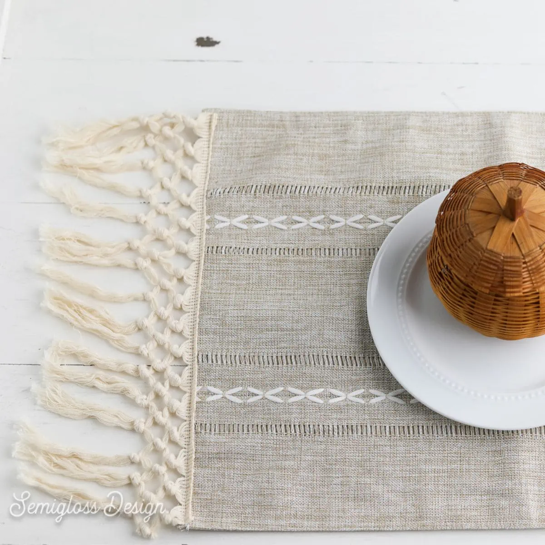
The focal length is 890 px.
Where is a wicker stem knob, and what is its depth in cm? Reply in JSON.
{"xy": [514, 204], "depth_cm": 53.8}
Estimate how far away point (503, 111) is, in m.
0.711
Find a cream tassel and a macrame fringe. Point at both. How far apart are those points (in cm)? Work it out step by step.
Cream tassel: at (89, 286), depth: about 66.9 cm
Macrame fringe: at (157, 328), depth: about 66.1 cm
Difference across the image: about 6.1 cm
Depth difference = 66.9 - 66.1 = 0.8 cm
Total distance = sqrt(difference across the image^2 + depth difference^2) = sqrt(6.1^2 + 0.8^2) = 6.2 cm
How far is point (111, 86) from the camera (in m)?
0.738
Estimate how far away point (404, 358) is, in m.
0.624
